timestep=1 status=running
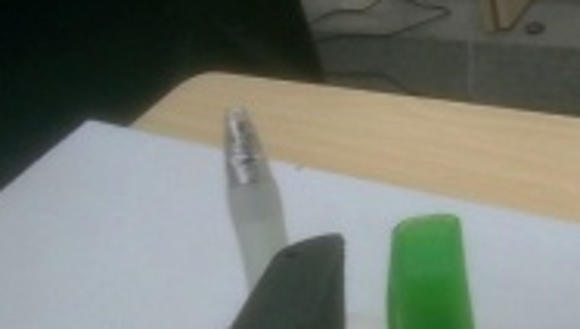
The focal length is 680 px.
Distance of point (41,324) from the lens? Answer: About 354 millimetres
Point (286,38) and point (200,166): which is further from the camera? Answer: Point (286,38)
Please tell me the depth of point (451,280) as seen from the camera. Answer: About 118 millimetres
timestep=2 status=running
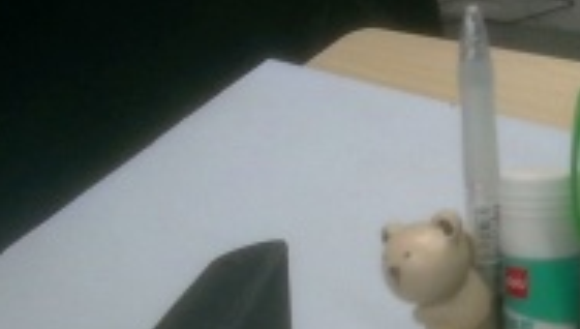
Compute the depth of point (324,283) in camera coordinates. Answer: About 346 millimetres
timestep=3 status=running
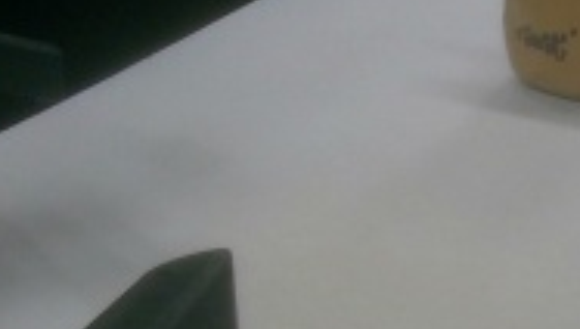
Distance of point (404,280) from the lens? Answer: About 257 millimetres
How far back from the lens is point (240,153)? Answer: About 399 millimetres
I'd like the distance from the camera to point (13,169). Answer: About 488 millimetres
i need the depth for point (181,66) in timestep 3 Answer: About 557 millimetres
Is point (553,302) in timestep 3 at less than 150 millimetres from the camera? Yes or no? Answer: No
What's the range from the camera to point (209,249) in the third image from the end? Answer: About 354 millimetres
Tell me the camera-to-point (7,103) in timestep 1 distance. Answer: About 1147 millimetres
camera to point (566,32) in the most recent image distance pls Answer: About 301 millimetres
